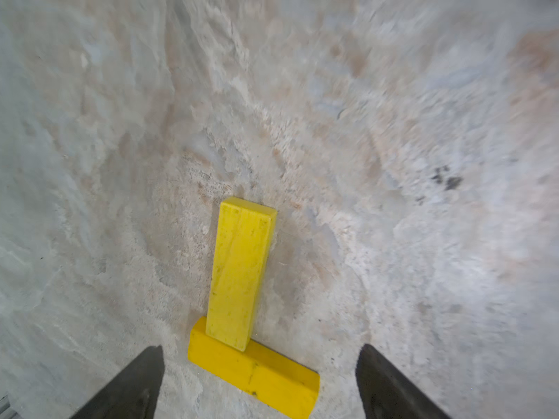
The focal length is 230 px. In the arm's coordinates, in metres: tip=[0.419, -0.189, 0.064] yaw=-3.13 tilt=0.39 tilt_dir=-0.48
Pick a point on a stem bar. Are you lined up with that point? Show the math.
Stem bar: at (241, 271)
Spot straight below the gripper: (286, 291)
Offset right in the image ≈ -0.021 m
Offset up in the image ≈ 0.016 m
Image right, in the arm's axes = (cos(yaw), sin(yaw)) = (cos(-3.13), sin(-3.13)) = (-1.000, -0.012)
Image up, in the arm's axes = (-sin(yaw), cos(yaw)) = (0.012, -1.000)
Move = offset right × image right + offset up × image up = -0.021 × (-1.000, -0.012) + 0.016 × (0.012, -1.000) = (0.021, -0.016) m
New position = tip + move = (0.419, -0.189) + (0.021, -0.016) = (0.440, -0.205) m
Distance to move = √(0.021² + (-0.016)²) = 0.026 m
Lined up (within 0.02 m)? 0.026 ≥ 0.02, so no
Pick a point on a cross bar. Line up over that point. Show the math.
Cross bar: at (253, 376)
Spot straight below the gripper: (286, 291)
Offset right in the image ≈ -0.016 m
Offset up in the image ≈ -0.052 m
Image right, in the arm's axes = (cos(yaw), sin(yaw)) = (cos(-3.13), sin(-3.13)) = (-1.000, -0.012)
Image up, in the arm's axes = (-sin(yaw), cos(yaw)) = (0.012, -1.000)
Move = offset right × image right + offset up × image up = -0.016 × (-1.000, -0.012) + (-0.052) × (0.012, -1.000) = (0.015, 0.052) m
New position = tip + move = (0.419, -0.189) + (0.015, 0.052) = (0.434, -0.137) m
Distance to move = √(0.015² + 0.052²) = 0.054 m
Lined up before the move (within 0.02 m)? 0.054 ≥ 0.02, so no
